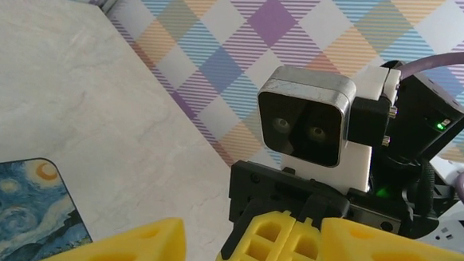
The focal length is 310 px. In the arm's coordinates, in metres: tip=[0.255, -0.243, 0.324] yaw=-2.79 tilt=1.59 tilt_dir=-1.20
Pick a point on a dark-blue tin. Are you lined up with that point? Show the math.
Dark-blue tin: pixel (28, 211)
Going straight down, the gripper lands: below the image
Offset right in the image ≈ -0.055 m
Offset up in the image ≈ 0.146 m
Image right, in the arm's axes = (cos(yaw), sin(yaw)) = (cos(-2.79), sin(-2.79)) = (-0.939, -0.344)
Image up, in the arm's axes = (-sin(yaw), cos(yaw)) = (0.344, -0.939)
Move = offset right × image right + offset up × image up = -0.055 × (-0.939, -0.344) + 0.146 × (0.344, -0.939) = (0.102, -0.118) m
Target = tip + move = (0.255, -0.243) + (0.102, -0.118) = (0.357, -0.361) m
Length of the move = √(0.102² + (-0.118)²) = 0.156 m
Lined up (within 0.02 m)? 0.156 ≥ 0.02, so no
